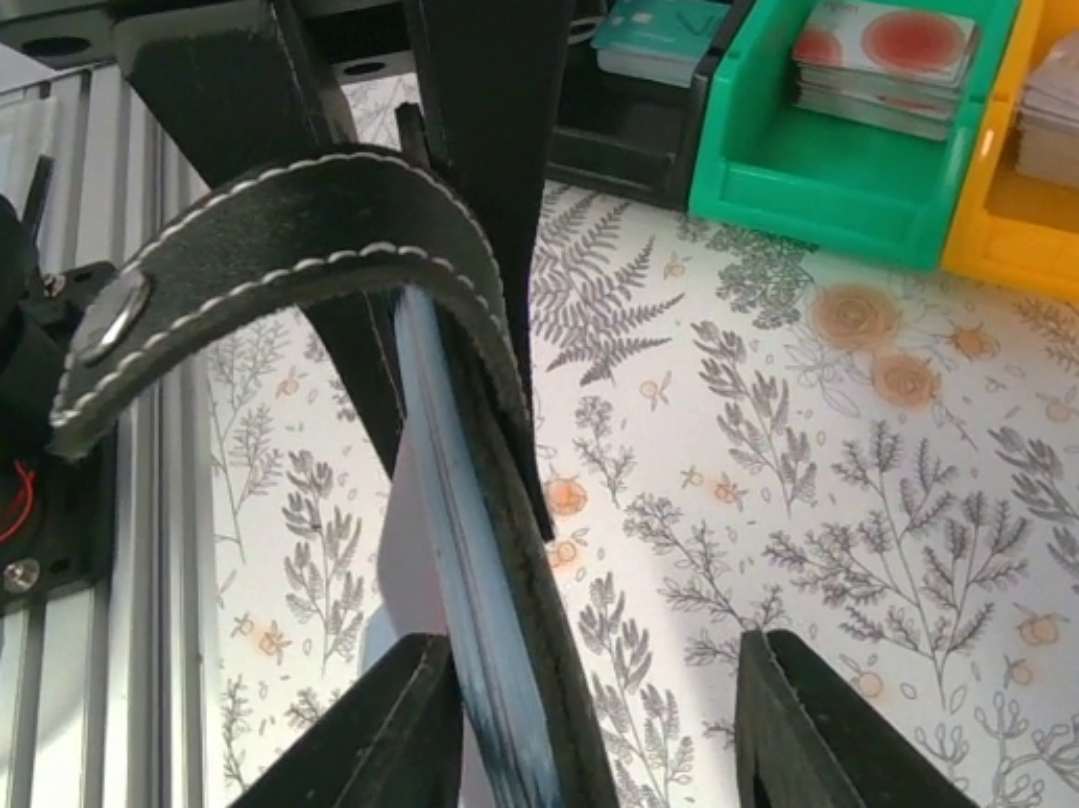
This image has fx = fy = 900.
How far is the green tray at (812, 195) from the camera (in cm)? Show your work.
Real size ≈ 11.9 cm
Edge pixels: (735, 40), (980, 117)
Size in the image = √((980 − 735)² + (117 − 40)²) = 257 px
Depth = focal length × real size ÷ size in the image = 900 × 11.9 ÷ 257 = 41.7 cm
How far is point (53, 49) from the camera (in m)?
0.11
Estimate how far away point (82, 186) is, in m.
0.56
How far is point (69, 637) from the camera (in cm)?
38.8
